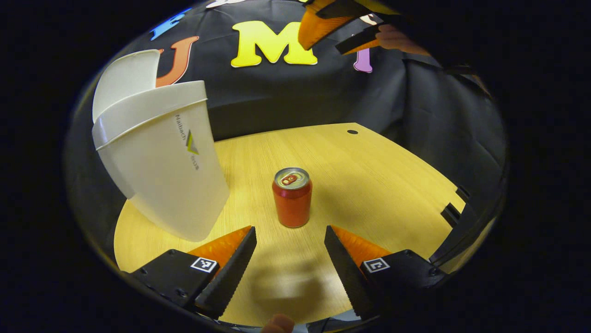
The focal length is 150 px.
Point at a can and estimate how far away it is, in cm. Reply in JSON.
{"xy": [292, 183], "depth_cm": 19.8}
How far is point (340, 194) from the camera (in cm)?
33.6
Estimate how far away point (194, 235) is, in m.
0.19
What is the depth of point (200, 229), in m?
0.20
